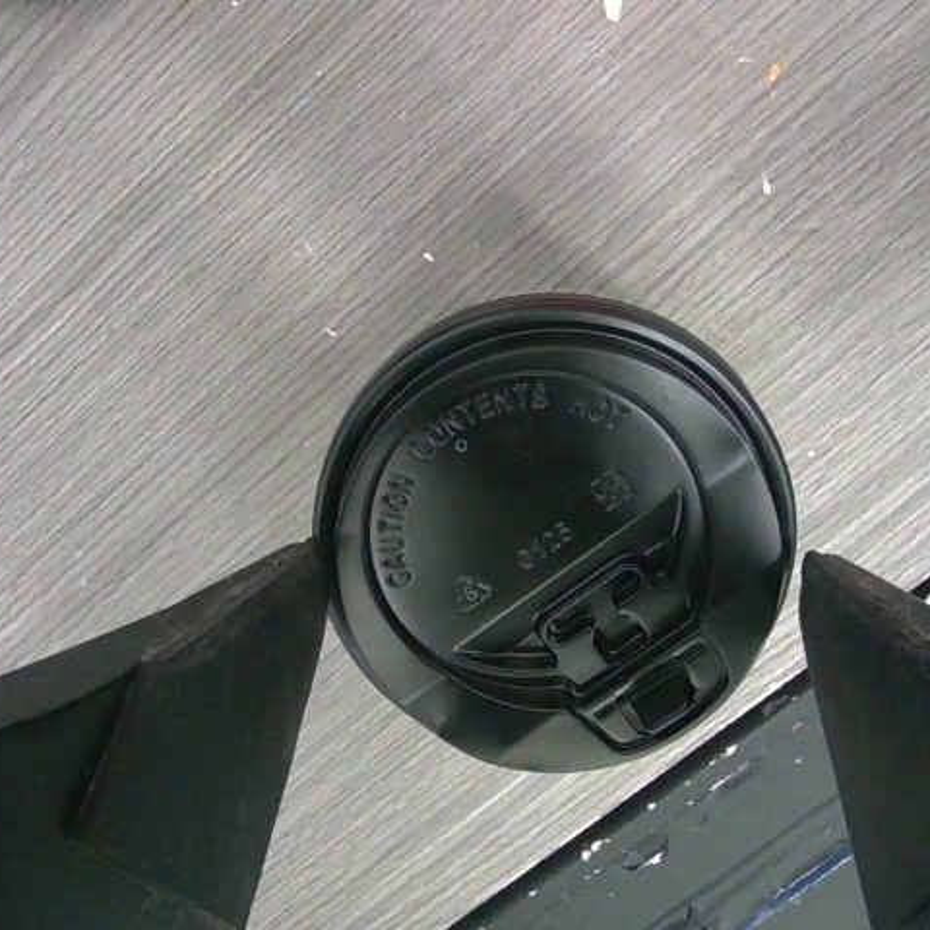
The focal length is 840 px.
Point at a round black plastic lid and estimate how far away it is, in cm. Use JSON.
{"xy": [555, 527], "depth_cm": 14.7}
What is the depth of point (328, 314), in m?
0.234
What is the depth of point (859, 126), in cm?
22.9
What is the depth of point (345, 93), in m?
0.219
